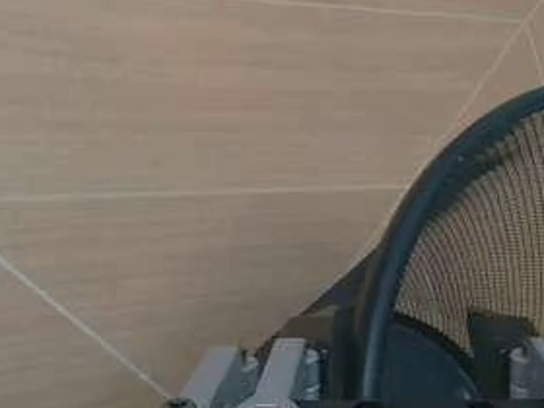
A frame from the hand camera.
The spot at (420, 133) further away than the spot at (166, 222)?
Yes
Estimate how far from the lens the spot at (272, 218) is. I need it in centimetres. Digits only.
48.2
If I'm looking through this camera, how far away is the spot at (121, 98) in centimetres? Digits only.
48.1
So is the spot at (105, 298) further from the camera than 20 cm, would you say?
Yes
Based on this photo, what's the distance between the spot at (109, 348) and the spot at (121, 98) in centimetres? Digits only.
15.2
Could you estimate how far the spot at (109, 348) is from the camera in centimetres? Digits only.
42.9
